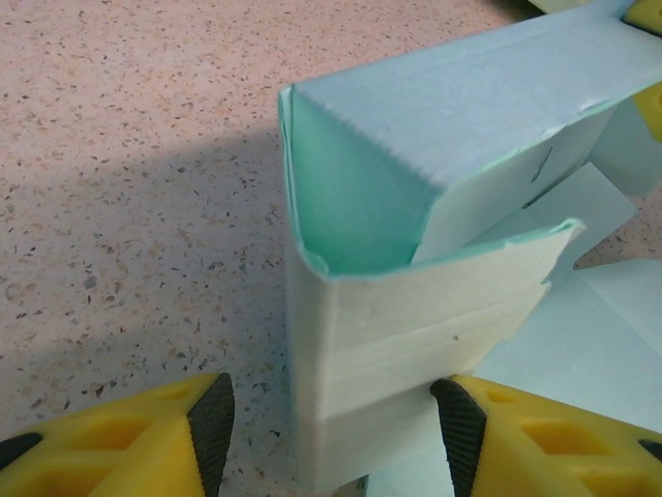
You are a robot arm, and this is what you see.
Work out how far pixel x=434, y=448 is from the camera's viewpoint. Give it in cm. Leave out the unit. 13.6
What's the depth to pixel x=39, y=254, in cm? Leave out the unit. 14.5
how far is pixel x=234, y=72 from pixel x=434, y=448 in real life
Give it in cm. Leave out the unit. 20.8
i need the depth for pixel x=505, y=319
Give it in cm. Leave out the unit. 8.4
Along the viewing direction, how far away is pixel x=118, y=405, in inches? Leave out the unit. 2.9
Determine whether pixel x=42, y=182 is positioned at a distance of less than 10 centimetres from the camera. No
